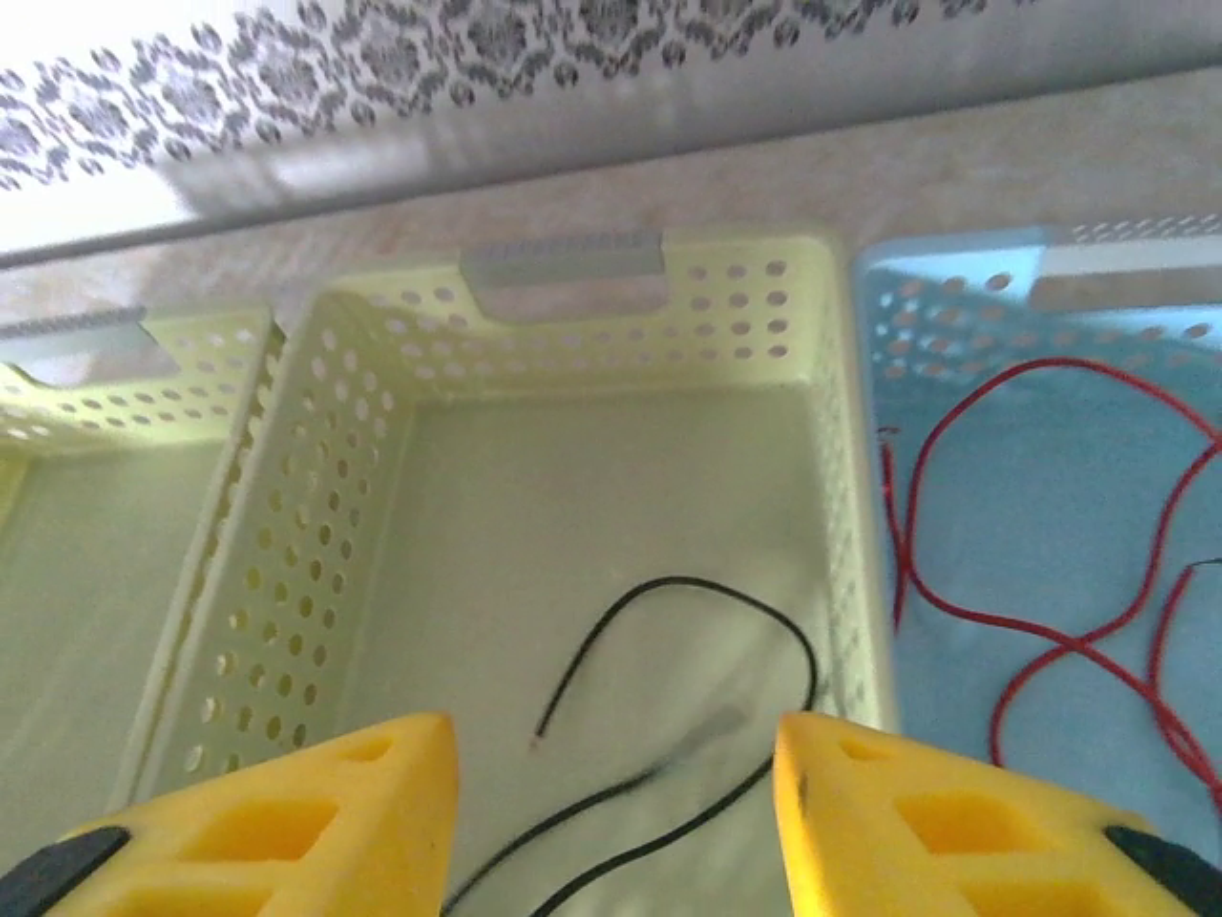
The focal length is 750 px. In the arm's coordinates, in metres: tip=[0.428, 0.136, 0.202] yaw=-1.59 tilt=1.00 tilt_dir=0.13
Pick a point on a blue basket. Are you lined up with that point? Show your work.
Blue basket: at (955, 268)
Where the gripper would land, going straight down: (730, 847)
Offset right in the picture ≈ 0.097 m
Offset up in the picture ≈ 0.172 m
Picture right, in the arm's axes = (cos(yaw), sin(yaw)) = (cos(-1.59), sin(-1.59)) = (-0.019, -1.000)
Picture up, in the arm's axes = (-sin(yaw), cos(yaw)) = (1.000, -0.019)
Move = offset right × picture right + offset up × picture up = 0.097 × (-0.019, -1.000) + 0.172 × (1.000, -0.019) = (0.170, -0.100) m
Target = tip + move = (0.428, 0.136) + (0.170, -0.100) = (0.598, 0.036) m
Distance to move = √(0.170² + (-0.100)²) = 0.197 m
Lined up (within 0.02 m)? 0.197 ≥ 0.02, so no
